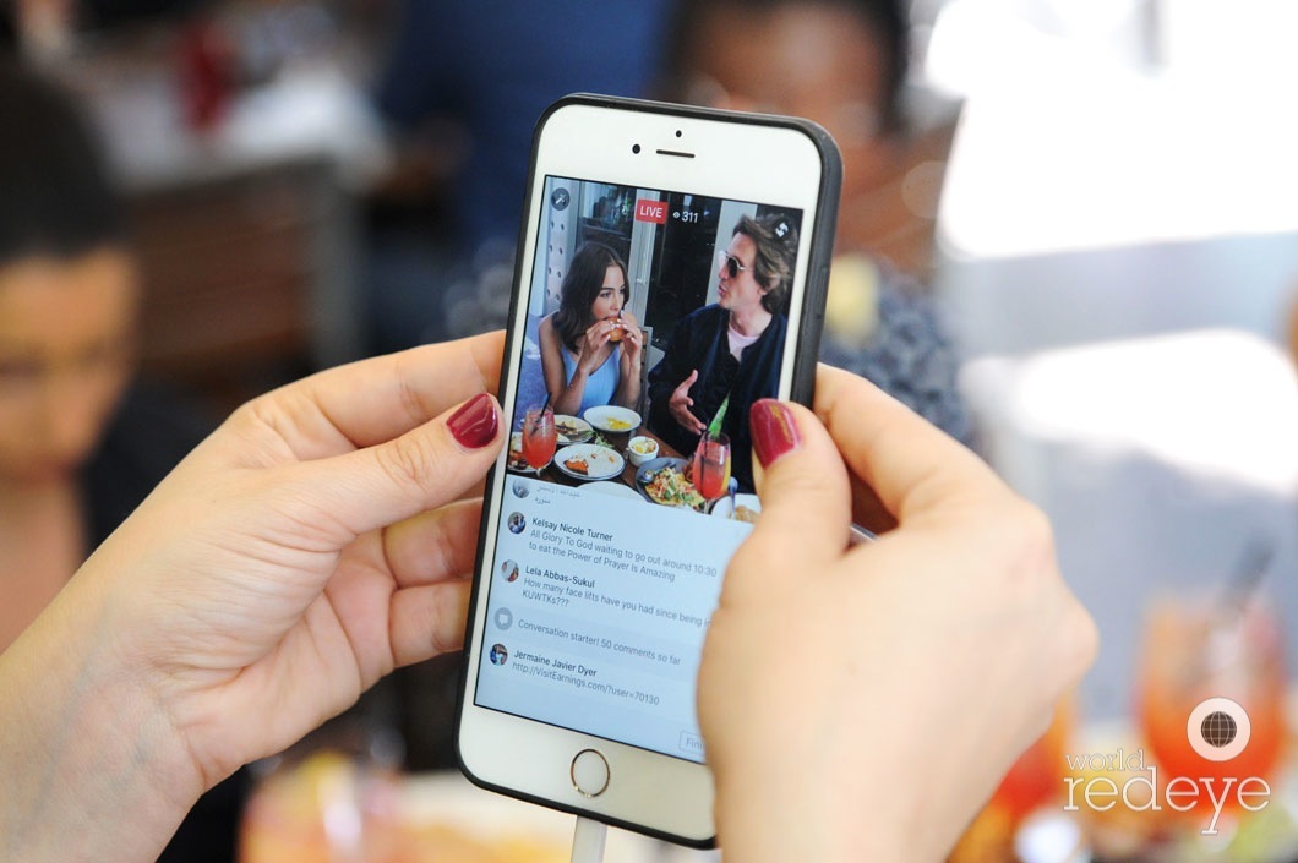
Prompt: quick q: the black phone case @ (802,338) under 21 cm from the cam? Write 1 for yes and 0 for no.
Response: 0

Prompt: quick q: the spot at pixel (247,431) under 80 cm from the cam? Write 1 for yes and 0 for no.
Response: 1

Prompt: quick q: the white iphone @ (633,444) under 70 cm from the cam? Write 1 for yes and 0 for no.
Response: 1

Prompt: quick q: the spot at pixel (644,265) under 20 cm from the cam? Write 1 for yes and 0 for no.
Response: 0

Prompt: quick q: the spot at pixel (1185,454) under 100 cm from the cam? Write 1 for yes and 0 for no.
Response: 1

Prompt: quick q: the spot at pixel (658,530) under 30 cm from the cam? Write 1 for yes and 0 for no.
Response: 0

